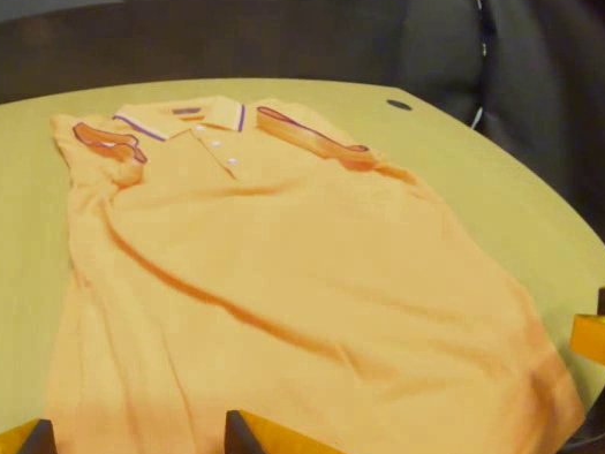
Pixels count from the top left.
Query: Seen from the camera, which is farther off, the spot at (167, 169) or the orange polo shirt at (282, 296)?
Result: The farther one is the spot at (167, 169).
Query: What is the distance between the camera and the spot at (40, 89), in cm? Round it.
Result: About 54 cm from the camera.
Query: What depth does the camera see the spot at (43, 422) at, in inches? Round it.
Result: Roughly 4 in.
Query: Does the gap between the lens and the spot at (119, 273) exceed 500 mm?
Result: nope
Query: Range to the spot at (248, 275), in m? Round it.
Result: About 0.25 m.
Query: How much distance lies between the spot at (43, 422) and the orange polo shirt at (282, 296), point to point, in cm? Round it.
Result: It's about 17 cm.
